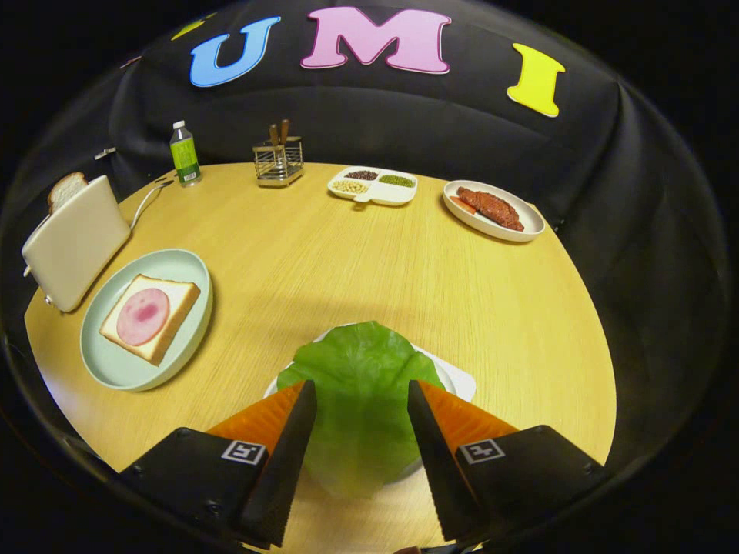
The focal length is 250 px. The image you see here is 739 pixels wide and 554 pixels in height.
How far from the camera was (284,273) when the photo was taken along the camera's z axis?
11.44 inches

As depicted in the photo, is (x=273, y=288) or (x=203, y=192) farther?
(x=203, y=192)

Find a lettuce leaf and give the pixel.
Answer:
(361,378)

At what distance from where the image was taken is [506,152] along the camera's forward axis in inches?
20.04

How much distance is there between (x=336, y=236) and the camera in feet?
1.154

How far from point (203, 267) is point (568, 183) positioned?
2.872 feet

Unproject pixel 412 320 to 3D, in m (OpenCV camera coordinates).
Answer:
(0.043, 0.050, 0.247)

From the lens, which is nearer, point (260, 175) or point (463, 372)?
point (463, 372)

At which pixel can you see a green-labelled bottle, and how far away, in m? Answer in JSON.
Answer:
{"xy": [184, 155], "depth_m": 0.420}

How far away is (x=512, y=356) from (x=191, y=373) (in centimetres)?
31.8

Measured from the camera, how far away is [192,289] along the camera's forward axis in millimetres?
221

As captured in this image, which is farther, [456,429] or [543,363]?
[543,363]

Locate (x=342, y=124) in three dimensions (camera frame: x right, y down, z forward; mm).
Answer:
(-66, -443, 524)

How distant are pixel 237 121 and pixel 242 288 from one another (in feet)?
2.080

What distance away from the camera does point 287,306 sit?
254 millimetres

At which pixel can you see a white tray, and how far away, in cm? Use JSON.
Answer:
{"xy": [456, 378], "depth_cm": 18.8}

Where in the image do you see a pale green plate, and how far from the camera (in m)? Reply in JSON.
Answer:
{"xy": [191, 265], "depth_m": 0.249}

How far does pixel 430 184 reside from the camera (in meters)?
0.514

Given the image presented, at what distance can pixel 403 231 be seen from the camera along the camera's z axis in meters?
0.368

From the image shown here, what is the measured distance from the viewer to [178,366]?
0.529 ft

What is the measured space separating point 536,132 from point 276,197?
66.0cm

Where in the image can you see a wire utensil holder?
[278,161]

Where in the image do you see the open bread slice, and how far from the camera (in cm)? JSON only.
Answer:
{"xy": [175, 308], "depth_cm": 19.9}
